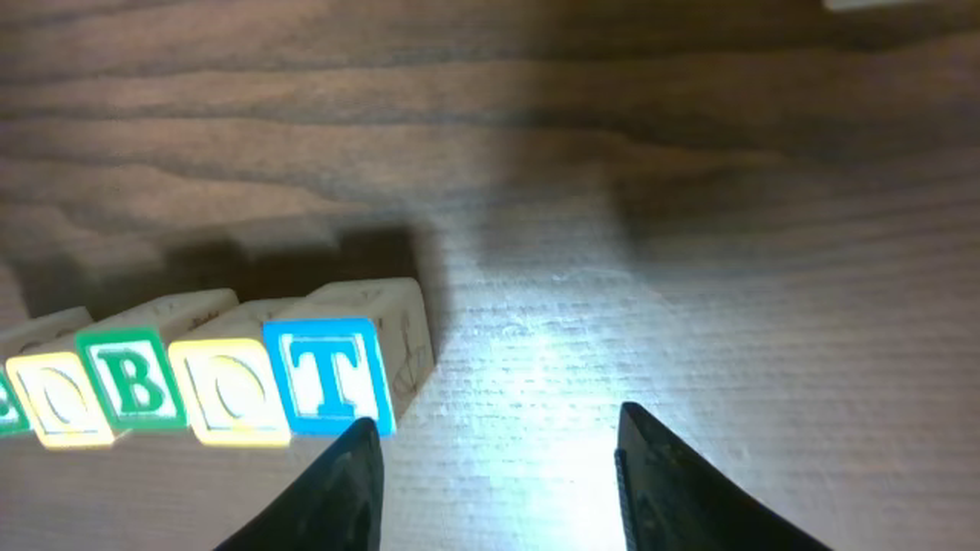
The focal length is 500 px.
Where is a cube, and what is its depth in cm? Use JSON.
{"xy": [348, 345], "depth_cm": 11.3}
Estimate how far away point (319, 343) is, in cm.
11.5
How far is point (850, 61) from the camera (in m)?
0.10
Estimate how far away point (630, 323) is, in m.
0.13
